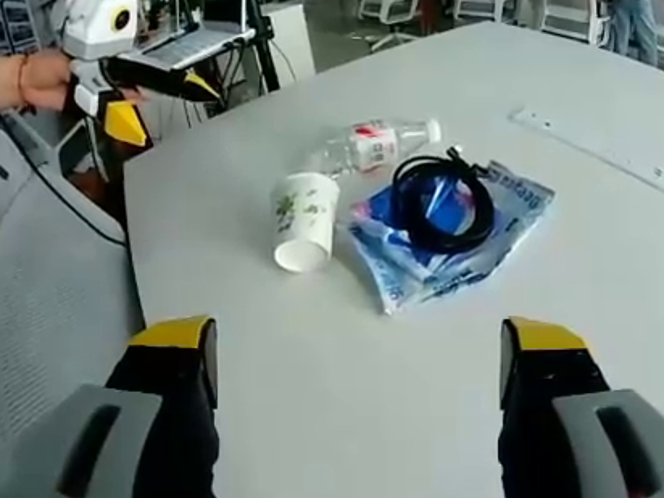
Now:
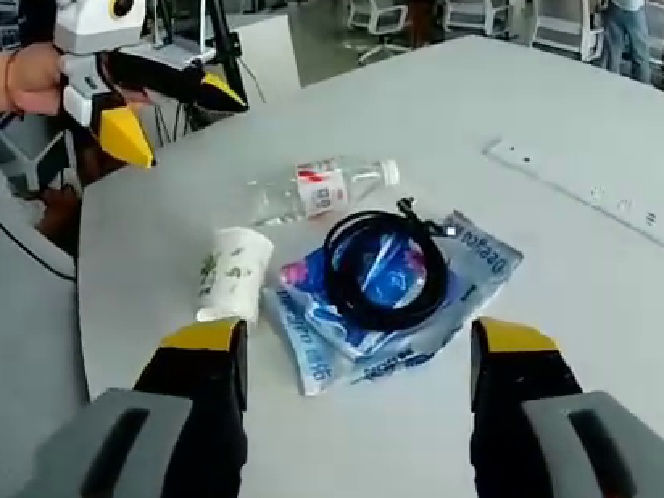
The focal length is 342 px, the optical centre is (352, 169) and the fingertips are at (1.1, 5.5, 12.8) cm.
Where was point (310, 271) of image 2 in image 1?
[374, 210]
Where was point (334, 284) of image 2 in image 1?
[402, 215]
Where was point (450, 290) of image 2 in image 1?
[496, 223]
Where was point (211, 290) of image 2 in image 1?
[292, 225]
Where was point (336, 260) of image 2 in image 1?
[400, 197]
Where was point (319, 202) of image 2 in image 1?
[373, 156]
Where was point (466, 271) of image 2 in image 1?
[507, 208]
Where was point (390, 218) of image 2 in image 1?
[441, 163]
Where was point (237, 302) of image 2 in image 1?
[316, 234]
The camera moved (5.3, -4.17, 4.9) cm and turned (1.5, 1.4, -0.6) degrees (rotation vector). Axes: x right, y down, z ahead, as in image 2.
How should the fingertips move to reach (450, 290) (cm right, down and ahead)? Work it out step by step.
Match in image 1: (496, 223)
Lens distortion: too large to triangulate
Depth ≈ 27.6 cm
Right of the camera ≈ 8.5 cm
Down from the camera ≈ 10.6 cm
Offset = (right, down, depth) − fingertips = (8.5, 10.6, 27.6) − (1.1, 5.5, 12.8) = (7.4, 5.1, 14.8) cm
Would the fingertips close on that exact spot? no
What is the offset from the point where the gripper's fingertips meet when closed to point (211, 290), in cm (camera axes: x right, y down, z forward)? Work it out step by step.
Match in image 1: (292, 225)
Lens distortion: too large to triangulate
Depth ≈ 24.8 cm
Right of the camera ≈ -11.5 cm
Down from the camera ≈ 9.9 cm
Offset = (right, down, depth) − fingertips = (-11.5, 9.9, 24.8) − (1.1, 5.5, 12.8) = (-12.6, 4.4, 12.0) cm
Would the fingertips close on that exact spot? no
